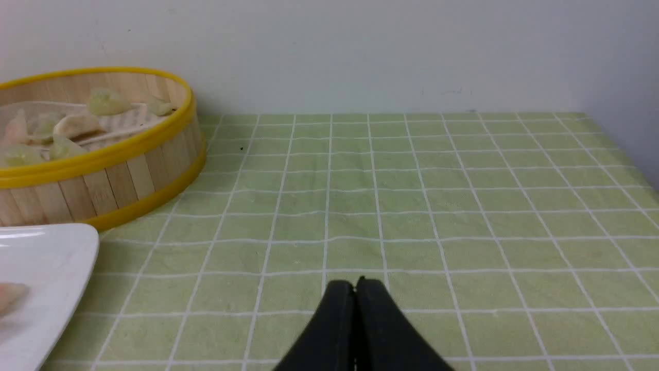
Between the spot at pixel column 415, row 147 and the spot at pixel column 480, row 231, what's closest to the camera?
The spot at pixel column 480, row 231.
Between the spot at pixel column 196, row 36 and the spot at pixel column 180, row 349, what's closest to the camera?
The spot at pixel column 180, row 349.
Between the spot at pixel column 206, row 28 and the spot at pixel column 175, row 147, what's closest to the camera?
The spot at pixel column 175, row 147.
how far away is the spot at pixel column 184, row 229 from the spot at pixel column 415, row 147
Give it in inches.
10.4 in.
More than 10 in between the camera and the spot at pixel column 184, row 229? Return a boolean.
True
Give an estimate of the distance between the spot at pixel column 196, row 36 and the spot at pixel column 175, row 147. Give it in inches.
7.5 in.
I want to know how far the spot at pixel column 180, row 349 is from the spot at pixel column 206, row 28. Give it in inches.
15.6 in.
